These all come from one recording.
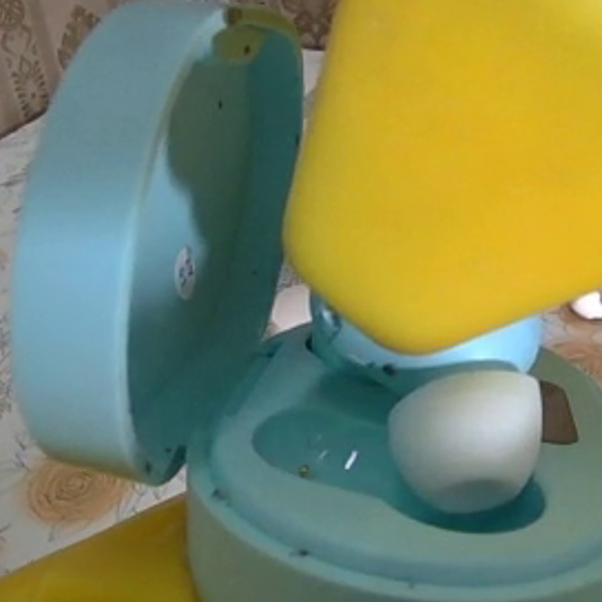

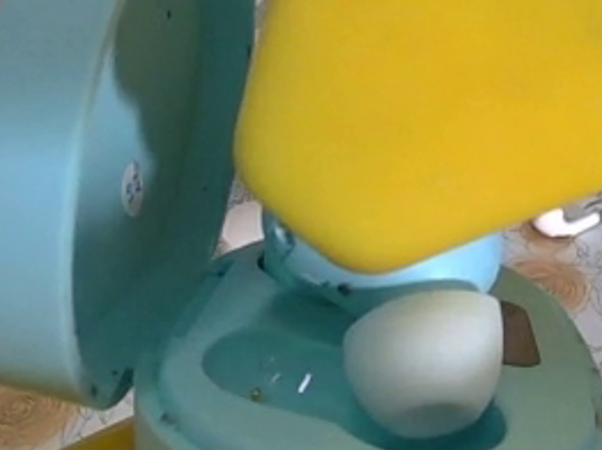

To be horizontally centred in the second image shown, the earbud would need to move left.
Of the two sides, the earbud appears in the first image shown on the right.
